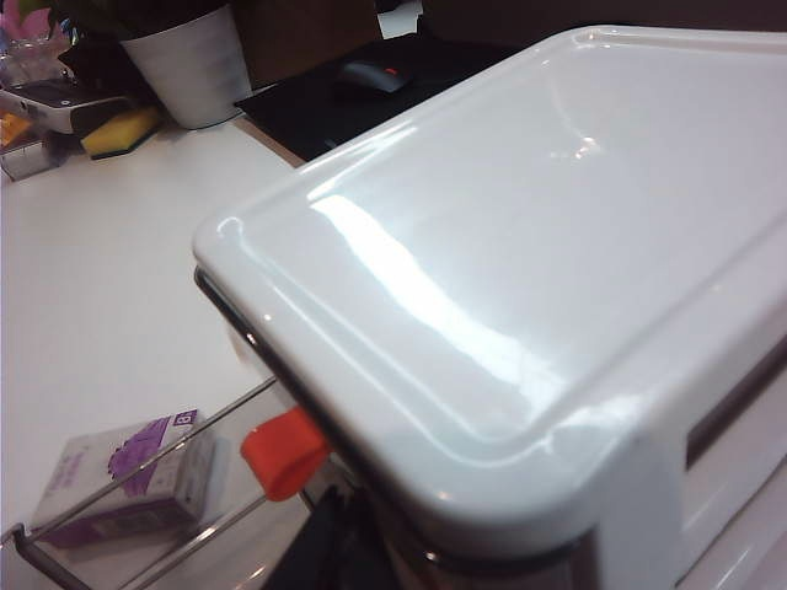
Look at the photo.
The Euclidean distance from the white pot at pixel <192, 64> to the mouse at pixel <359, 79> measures 10.5in.
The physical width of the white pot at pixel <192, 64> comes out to 5.1in.
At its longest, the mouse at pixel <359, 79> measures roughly 3.6in.
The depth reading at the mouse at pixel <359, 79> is 24.9in.
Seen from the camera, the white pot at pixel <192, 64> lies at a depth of 29.5in.
